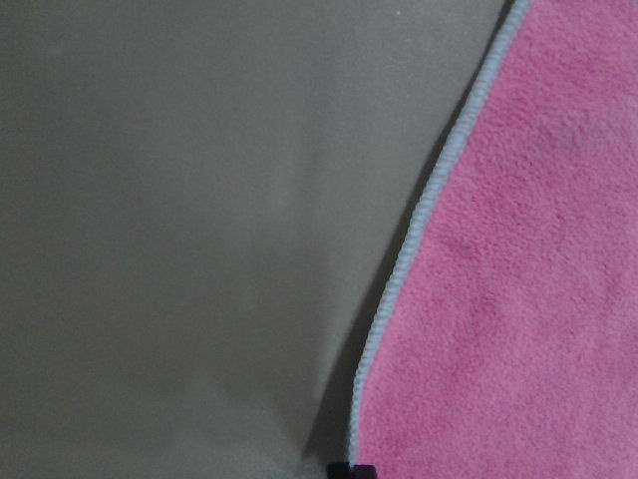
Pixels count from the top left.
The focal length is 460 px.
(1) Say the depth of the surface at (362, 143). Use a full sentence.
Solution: Measured from the camera, the surface at (362, 143) is 16.2 centimetres away.
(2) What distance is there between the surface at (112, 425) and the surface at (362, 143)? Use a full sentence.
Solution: The segment joining the surface at (112, 425) and the surface at (362, 143) has a length of 12.4 centimetres.
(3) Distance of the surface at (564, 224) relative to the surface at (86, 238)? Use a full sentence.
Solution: The estimated distance from the surface at (564, 224) to the surface at (86, 238) is 17.5 centimetres.
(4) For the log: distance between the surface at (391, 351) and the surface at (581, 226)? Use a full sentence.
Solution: The straight-line distance between the surface at (391, 351) and the surface at (581, 226) is 9.5 centimetres.
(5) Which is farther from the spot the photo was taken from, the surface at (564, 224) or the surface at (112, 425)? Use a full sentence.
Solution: Of the surface at (564, 224) and the surface at (112, 425), the more remote from the camera is the surface at (564, 224).
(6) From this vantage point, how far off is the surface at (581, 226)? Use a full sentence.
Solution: From where the picture was taken, the surface at (581, 226) is about 18.9 centimetres away.
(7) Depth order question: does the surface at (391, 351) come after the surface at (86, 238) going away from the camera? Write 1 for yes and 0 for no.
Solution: 1
